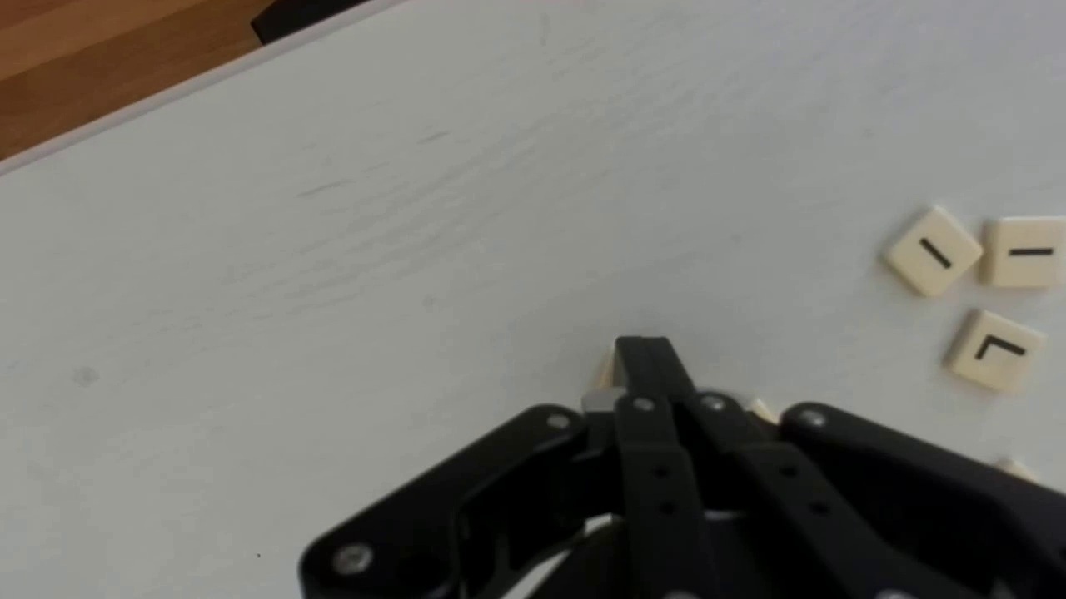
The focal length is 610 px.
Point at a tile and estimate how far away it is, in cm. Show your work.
Position in the image: (934, 252)
Opposite edges: (909, 229), (957, 277)
Size in the image = sqrt((957 - 909)^2 + (277 - 229)^2) = 68 px
Actual size ≈ 1.8 cm
Depth = focal length * actual size / size in the image = 610 * 1.8 / 68 = 16.1 cm
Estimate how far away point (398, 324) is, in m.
0.181
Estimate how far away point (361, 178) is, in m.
0.175
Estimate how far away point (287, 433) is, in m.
0.190
